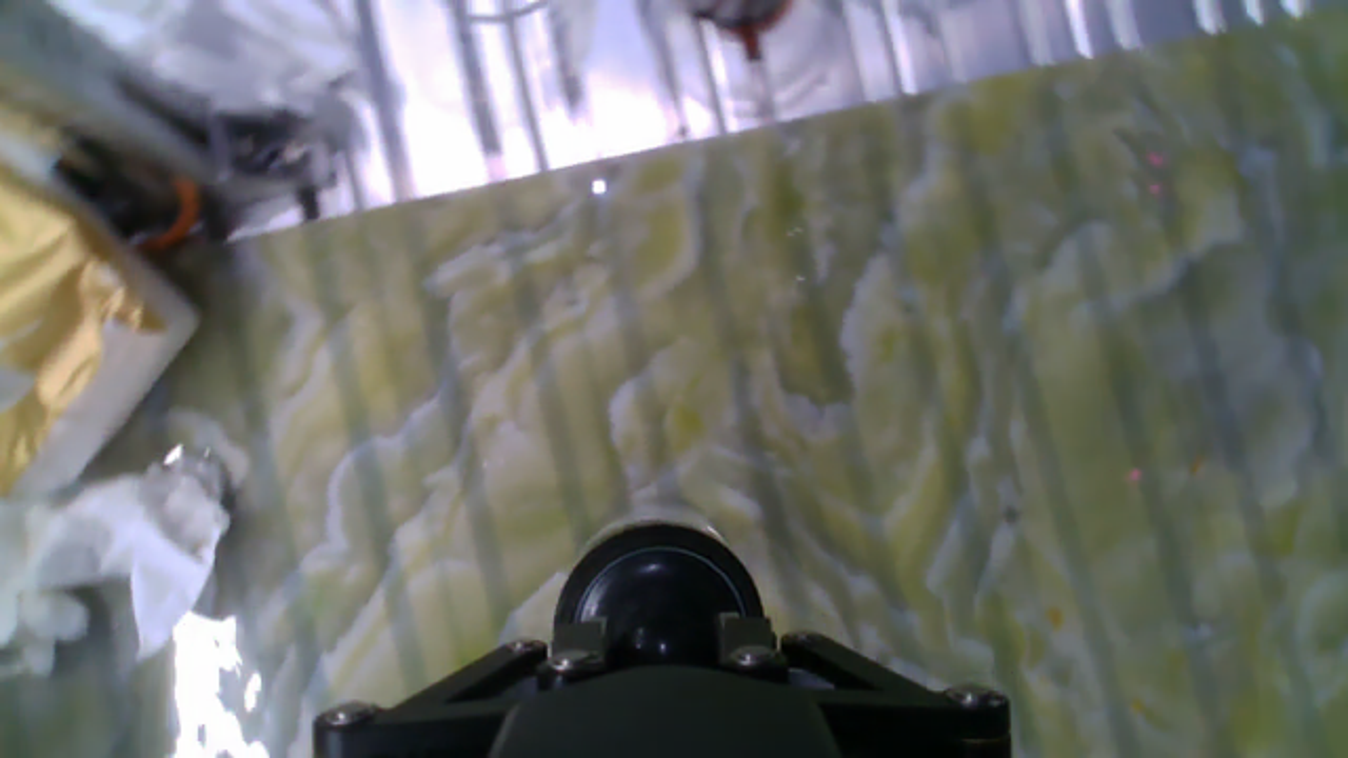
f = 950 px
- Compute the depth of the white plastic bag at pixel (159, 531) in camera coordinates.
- It's roughly 36.9 centimeters from the lens.
